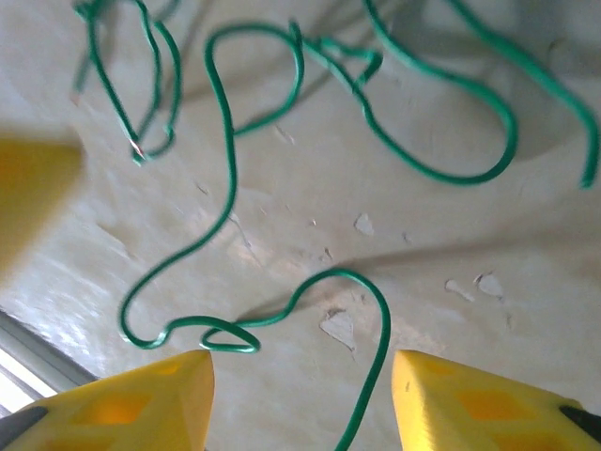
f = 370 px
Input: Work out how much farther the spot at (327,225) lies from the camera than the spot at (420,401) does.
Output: 6.6 cm
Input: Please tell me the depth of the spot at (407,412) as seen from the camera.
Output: 8.3 cm
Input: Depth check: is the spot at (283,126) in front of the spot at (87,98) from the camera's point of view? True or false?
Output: true
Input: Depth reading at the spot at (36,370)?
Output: 21.6 cm
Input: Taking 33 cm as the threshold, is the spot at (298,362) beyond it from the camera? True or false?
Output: false
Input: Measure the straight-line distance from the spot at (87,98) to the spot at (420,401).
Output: 17.8 cm
